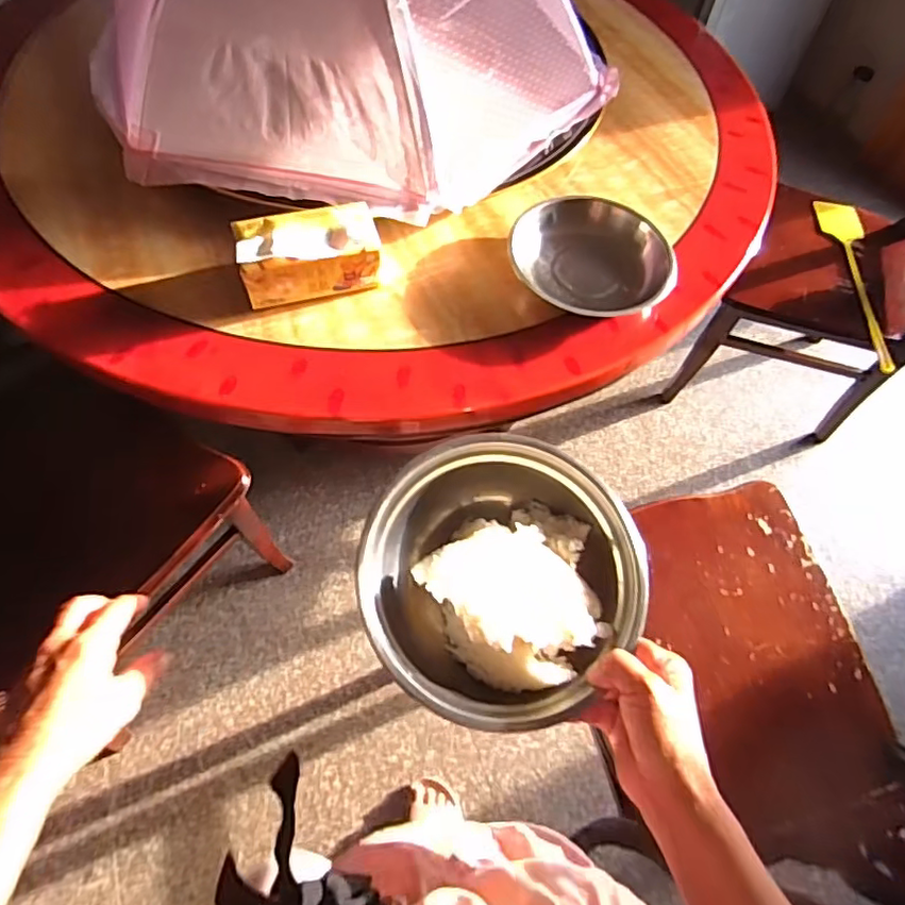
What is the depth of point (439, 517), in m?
0.446
